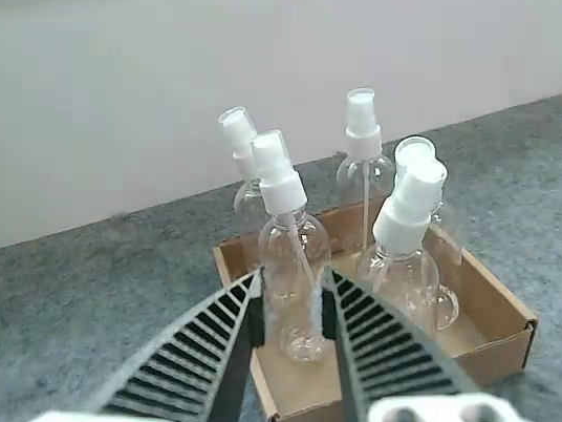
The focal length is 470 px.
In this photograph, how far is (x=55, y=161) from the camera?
1.433 ft

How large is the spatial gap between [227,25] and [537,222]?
0.31 m

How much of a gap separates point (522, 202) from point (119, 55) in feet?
1.21

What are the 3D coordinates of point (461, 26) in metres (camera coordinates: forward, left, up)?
(0.484, -0.186, 0.189)

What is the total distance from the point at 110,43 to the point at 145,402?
1.247ft

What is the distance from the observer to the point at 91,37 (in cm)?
39.3

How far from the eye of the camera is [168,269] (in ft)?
1.33

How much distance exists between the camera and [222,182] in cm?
49.6

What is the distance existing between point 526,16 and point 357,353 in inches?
20.89

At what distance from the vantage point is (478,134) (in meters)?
0.53

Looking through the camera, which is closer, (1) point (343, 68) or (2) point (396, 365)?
(2) point (396, 365)

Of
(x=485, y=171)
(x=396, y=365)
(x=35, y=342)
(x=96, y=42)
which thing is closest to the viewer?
(x=396, y=365)

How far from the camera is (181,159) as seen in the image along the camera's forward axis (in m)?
0.47

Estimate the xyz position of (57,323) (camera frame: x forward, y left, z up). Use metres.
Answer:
(0.369, 0.171, -0.086)

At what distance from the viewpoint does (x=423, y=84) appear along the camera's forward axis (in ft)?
1.66

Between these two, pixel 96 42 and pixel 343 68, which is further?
pixel 343 68

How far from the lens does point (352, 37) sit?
45.7cm

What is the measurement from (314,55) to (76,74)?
0.21m

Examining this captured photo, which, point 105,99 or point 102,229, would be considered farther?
point 102,229

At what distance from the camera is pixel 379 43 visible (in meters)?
0.47

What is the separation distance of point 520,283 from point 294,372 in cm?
17.0

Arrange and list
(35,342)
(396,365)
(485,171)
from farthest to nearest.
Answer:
1. (485,171)
2. (35,342)
3. (396,365)

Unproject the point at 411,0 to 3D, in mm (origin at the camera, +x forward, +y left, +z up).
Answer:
(455, -126, 203)
